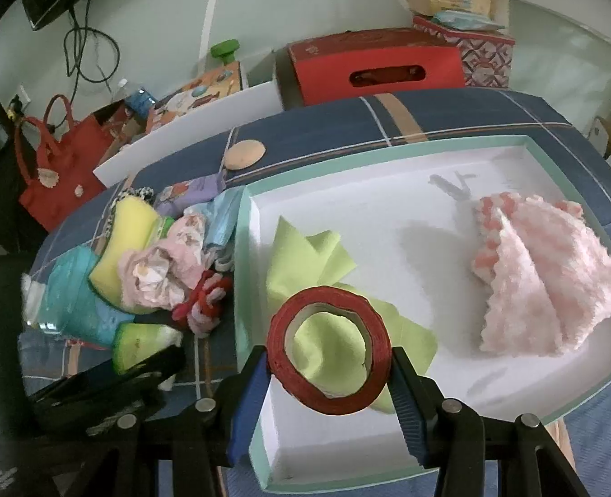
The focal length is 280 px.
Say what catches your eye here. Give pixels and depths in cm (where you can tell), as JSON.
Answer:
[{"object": "red bag", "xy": [58, 164]}, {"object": "red box", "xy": [375, 69], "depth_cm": 42.3}, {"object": "pink fluffy towel", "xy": [551, 277], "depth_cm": 12.2}, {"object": "green cloth", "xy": [307, 254], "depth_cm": 15.9}, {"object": "white tray", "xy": [411, 159], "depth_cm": 22.9}, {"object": "red tape roll", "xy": [328, 351], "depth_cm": 15.8}]

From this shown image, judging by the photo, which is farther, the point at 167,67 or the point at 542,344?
the point at 167,67

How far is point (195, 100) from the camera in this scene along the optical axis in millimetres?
474

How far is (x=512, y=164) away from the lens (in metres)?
0.21

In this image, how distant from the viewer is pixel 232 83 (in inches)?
18.21

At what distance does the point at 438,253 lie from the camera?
185 millimetres

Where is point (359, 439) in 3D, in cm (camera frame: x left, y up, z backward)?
(-3.0, -10.9, -13.0)

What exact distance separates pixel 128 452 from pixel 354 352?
130mm

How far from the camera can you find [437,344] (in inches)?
5.92

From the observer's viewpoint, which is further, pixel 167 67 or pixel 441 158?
pixel 167 67

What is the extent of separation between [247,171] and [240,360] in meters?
0.22

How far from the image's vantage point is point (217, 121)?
0.42m

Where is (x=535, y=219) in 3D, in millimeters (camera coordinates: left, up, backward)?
(-161, 26, -146)

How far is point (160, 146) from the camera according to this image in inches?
17.11

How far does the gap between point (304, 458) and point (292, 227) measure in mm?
140

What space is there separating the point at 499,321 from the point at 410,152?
0.523 feet

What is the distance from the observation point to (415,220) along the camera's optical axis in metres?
0.21

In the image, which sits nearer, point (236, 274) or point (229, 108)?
point (236, 274)
